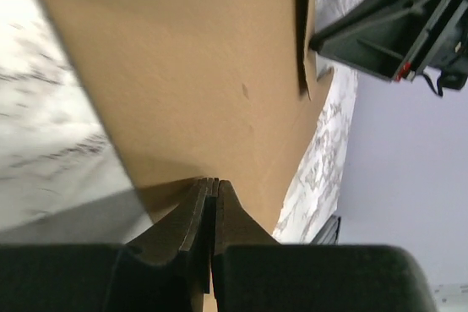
TCP lateral offset to the cardboard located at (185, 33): left by 1.2 centimeters
the cardboard distance to camera: 14.1 centimeters
